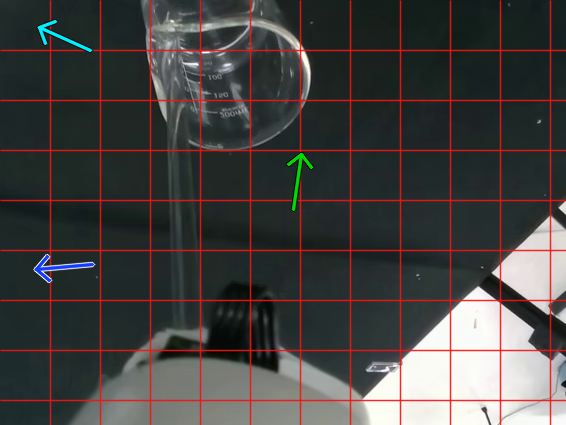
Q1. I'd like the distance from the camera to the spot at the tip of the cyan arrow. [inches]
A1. Around 12.0 inches.

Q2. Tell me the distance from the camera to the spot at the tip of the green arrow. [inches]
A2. Around 16.4 inches.

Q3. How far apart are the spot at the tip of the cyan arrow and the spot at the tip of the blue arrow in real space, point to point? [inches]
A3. Around 7.7 inches.

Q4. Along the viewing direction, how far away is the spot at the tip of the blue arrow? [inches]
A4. Around 16.9 inches.

